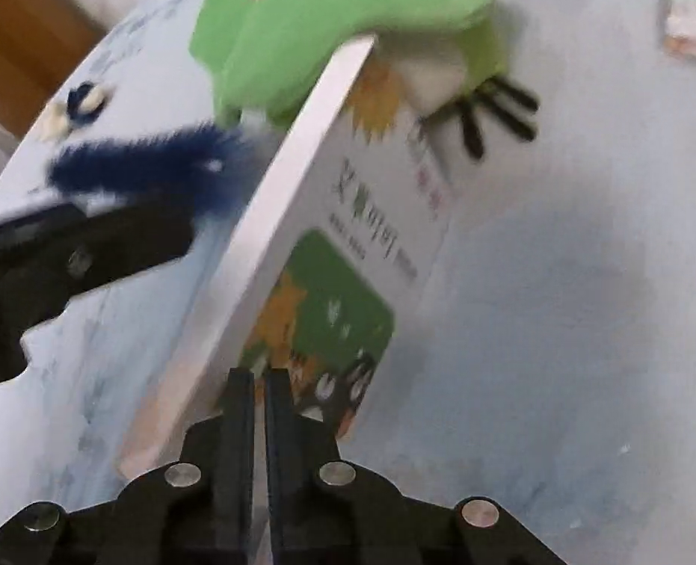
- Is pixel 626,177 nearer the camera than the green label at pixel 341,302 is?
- No.
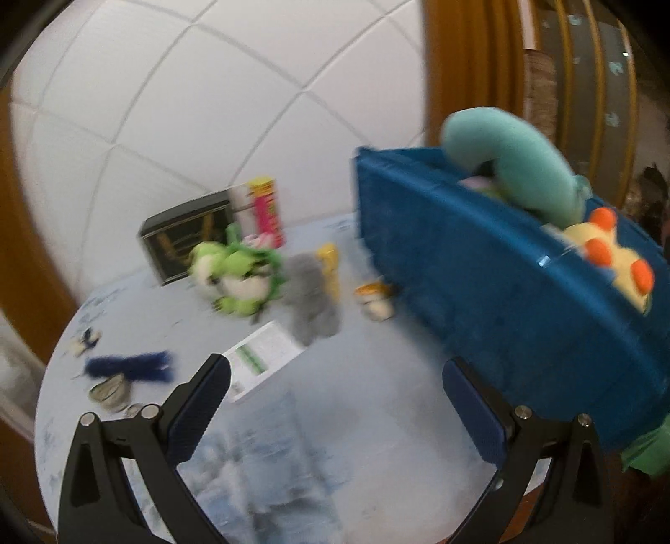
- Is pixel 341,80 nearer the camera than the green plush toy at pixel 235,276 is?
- No.
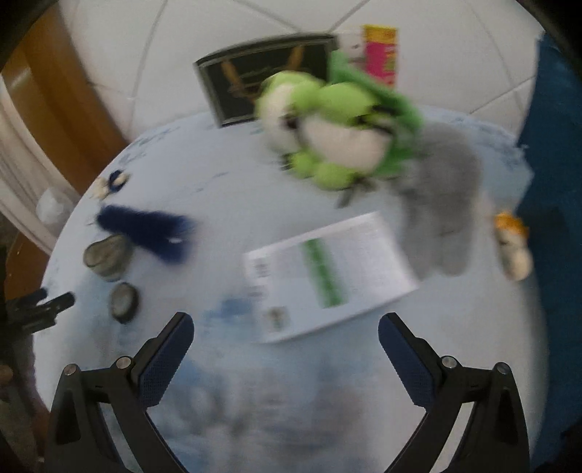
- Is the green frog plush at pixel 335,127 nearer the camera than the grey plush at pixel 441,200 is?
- No.
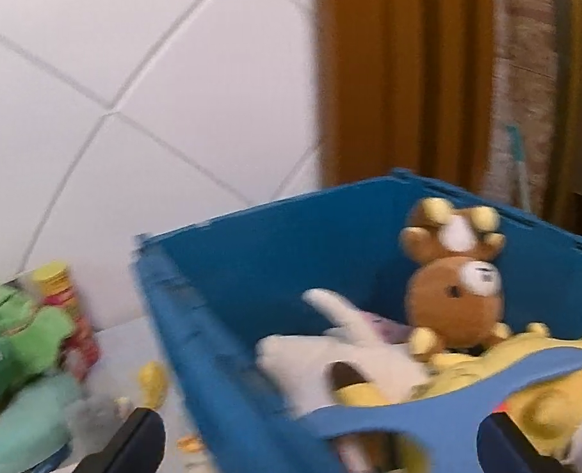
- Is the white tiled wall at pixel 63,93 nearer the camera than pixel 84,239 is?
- Yes.
